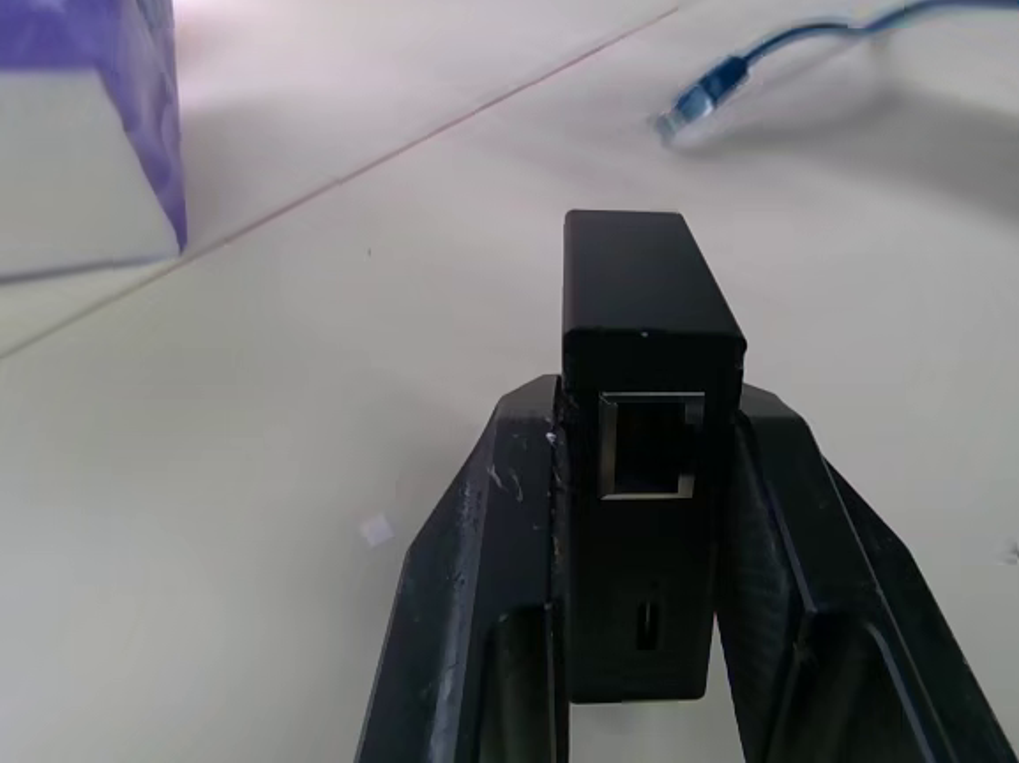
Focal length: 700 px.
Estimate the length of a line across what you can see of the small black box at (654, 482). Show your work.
Actual span ≈ 6.8 cm
Edges: (654, 214), (654, 698)
Span in the image = 698 - 214 = 484 px
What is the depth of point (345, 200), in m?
0.198
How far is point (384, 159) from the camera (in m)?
0.216
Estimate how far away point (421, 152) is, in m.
0.219
